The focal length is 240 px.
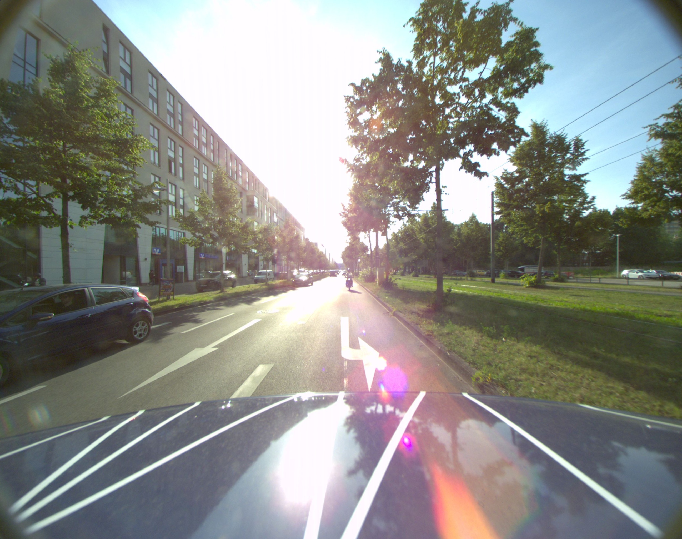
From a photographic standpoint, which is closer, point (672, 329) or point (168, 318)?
point (672, 329)

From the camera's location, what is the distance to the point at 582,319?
7131 millimetres

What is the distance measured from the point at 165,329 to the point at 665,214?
30996 millimetres

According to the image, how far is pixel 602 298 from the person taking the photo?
12163 mm

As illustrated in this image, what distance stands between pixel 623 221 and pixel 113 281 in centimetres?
4630

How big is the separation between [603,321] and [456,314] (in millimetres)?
3835

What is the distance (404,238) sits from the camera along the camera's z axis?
46344mm

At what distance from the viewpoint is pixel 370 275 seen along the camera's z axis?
26.8 meters

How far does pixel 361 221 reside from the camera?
674 inches

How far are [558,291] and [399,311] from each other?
1384 centimetres

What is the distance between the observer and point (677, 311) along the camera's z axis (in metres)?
8.60

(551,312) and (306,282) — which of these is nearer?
(551,312)

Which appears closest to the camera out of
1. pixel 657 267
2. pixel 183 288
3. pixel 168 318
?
pixel 168 318

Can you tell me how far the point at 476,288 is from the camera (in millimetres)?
19030

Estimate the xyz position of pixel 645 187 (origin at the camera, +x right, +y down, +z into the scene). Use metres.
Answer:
(21.60, -6.01, 17.05)

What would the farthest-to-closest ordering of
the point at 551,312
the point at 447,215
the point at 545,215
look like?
the point at 447,215 > the point at 545,215 > the point at 551,312

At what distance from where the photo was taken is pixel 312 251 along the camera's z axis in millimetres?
56793

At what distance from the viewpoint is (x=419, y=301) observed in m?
10.7

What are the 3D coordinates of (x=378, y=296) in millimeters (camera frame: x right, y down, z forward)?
(1951, 1289, 12876)

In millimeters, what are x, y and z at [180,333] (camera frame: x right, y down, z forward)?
(-4795, 1802, 7080)

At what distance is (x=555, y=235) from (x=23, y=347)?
39.7 m

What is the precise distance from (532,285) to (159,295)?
23.8 m

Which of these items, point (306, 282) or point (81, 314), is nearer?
point (81, 314)
